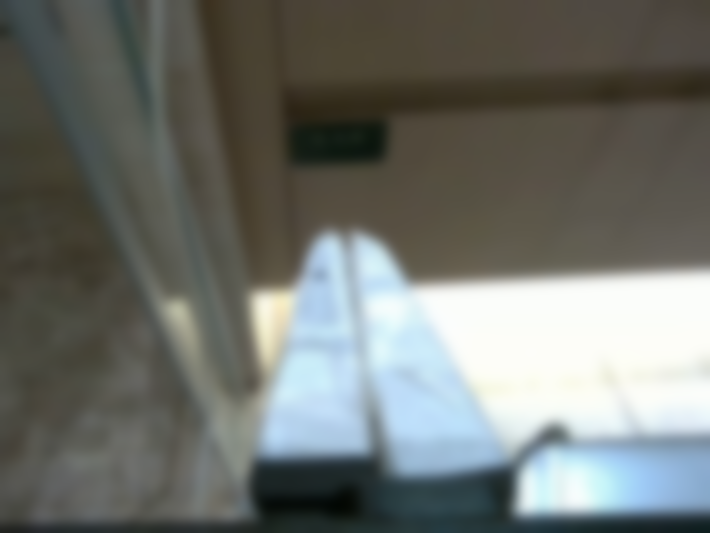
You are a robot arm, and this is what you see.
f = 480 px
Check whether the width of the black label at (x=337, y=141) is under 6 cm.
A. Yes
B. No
A. Yes
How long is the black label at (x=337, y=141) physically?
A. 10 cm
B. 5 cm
A. 10 cm
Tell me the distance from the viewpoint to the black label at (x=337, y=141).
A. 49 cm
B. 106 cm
A. 49 cm
